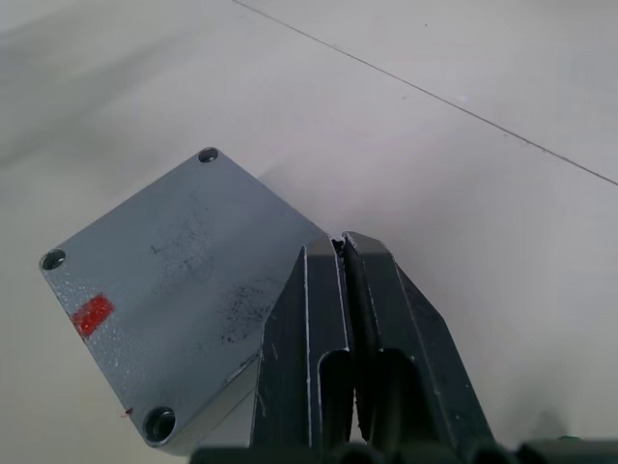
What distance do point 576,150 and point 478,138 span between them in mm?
49

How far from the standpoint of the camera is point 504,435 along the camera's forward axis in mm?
120

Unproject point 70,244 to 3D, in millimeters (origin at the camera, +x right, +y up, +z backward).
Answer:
(-79, -5, -124)

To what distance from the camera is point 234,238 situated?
123 millimetres

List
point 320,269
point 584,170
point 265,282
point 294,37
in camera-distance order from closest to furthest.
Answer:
1. point 320,269
2. point 265,282
3. point 584,170
4. point 294,37

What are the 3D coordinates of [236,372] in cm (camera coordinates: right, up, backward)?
(-1.9, -3.7, -9.7)

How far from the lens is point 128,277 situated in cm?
11.6

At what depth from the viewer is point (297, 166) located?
8.03 inches

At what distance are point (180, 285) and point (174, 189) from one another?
41mm

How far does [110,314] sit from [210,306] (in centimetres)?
2.9

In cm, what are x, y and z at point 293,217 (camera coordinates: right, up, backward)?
(-0.5, 0.4, -12.5)

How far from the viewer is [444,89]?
0.235 metres

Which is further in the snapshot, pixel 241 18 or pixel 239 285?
pixel 241 18

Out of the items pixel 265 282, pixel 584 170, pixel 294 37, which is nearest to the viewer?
pixel 265 282

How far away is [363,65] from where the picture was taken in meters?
0.260

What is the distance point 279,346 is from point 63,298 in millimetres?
86

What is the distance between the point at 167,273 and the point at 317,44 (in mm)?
231

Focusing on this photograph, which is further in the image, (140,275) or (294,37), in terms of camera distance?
(294,37)

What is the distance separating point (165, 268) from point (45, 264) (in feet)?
0.133

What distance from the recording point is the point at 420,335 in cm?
6.2

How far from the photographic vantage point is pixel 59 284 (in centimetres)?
11.6

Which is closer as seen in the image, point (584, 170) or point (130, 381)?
point (130, 381)

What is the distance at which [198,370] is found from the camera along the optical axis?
3.85 inches
